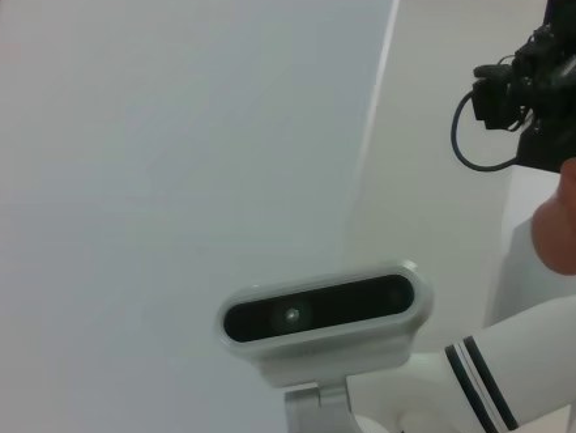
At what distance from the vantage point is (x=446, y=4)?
6.198 feet

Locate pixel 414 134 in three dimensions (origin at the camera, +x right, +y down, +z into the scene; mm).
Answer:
(294, -191, 1860)

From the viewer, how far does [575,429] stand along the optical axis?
0.925 metres

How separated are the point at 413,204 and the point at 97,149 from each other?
1.153 m

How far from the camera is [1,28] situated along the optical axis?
0.804 m

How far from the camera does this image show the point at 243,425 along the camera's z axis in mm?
748

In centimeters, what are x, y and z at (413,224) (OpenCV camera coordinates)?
(28.8, 1.8, 182.9)

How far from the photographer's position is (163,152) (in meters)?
0.786

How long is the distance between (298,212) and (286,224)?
1.6cm

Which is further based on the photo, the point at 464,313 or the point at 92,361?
the point at 464,313

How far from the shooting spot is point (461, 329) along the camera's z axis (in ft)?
5.847

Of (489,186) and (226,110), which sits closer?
(226,110)

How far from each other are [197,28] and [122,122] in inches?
4.73

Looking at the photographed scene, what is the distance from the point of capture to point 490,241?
1823 millimetres

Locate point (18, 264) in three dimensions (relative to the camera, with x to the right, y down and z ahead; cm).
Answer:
(-26.1, 4.7, 77.4)

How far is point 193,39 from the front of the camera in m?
0.800

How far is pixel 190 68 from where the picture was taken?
79.7 cm

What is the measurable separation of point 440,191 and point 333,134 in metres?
1.097

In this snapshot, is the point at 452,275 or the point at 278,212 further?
the point at 452,275

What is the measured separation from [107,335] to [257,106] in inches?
10.51

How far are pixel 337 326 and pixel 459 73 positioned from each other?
1.612m
